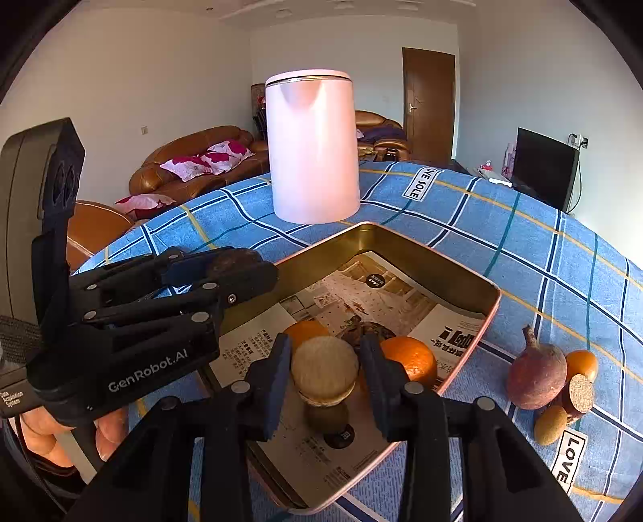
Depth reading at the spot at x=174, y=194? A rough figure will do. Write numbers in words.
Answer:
One hundred fifty-nine centimetres
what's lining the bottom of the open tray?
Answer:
a printed newspaper-style sheet
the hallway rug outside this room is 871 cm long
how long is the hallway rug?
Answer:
871 cm
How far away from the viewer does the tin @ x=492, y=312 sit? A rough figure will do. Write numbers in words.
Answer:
Fourteen centimetres
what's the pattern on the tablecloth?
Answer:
plaid checks, with some printed labels
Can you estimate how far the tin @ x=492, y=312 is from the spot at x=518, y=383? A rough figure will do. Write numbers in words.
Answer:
Five centimetres
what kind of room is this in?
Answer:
a living room
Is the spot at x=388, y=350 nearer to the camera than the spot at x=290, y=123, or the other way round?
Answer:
The spot at x=388, y=350
